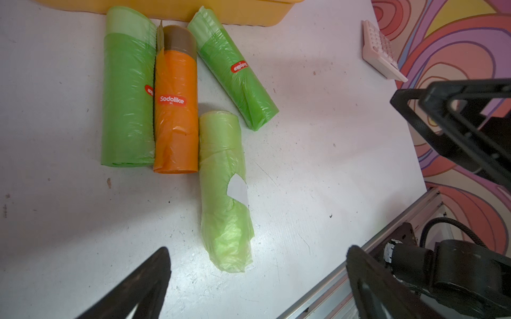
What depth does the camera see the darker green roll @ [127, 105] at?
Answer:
around 16.3 cm
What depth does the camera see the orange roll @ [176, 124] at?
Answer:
around 17.7 cm
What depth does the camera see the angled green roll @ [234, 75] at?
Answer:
around 22.2 cm
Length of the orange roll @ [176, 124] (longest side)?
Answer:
around 14.8 cm
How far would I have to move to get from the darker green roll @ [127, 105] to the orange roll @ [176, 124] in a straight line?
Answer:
around 4.4 cm
